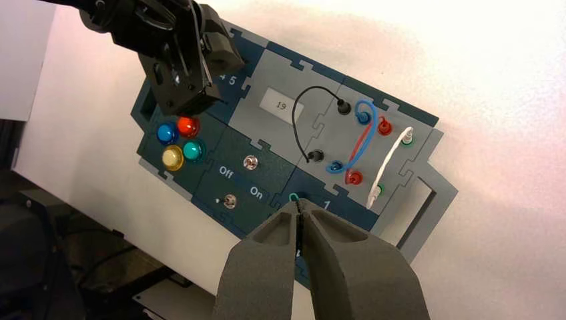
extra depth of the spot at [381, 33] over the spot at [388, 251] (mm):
283
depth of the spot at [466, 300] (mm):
331
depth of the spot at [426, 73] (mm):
346
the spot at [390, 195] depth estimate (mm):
279
